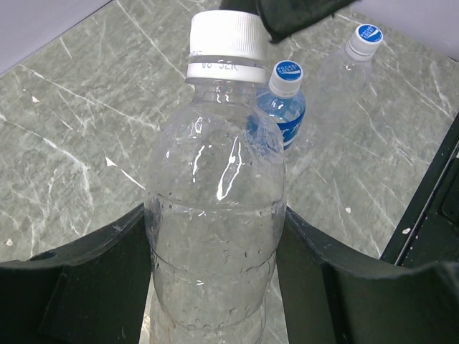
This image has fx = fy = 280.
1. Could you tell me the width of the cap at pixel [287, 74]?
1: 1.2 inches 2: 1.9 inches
1
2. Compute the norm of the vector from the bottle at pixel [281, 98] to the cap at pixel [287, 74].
1.0 inches.
